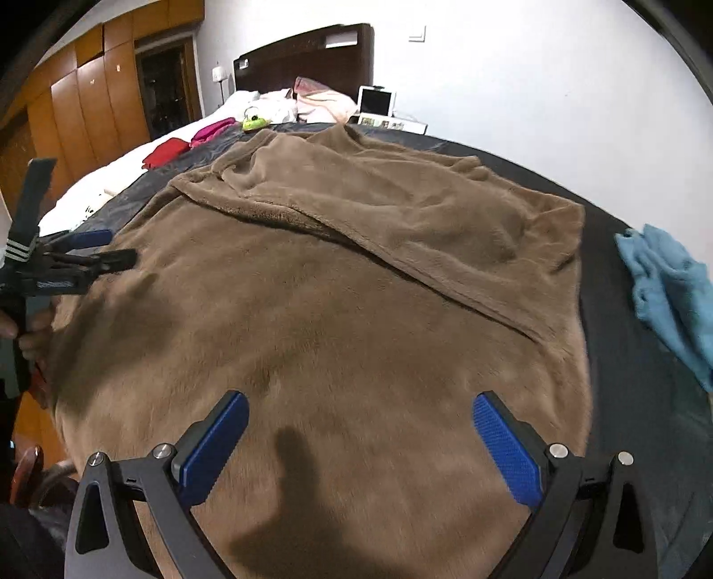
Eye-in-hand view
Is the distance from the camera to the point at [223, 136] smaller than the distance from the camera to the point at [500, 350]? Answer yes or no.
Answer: no
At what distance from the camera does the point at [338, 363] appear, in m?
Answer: I'd estimate 0.149 m.
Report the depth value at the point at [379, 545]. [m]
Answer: The point at [379, 545] sits about 0.090 m away.
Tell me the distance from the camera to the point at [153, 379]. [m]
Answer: I'd say 0.135 m.
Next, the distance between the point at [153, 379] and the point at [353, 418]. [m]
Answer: About 0.130 m.
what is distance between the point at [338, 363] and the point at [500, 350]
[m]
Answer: The distance is about 0.097 m.
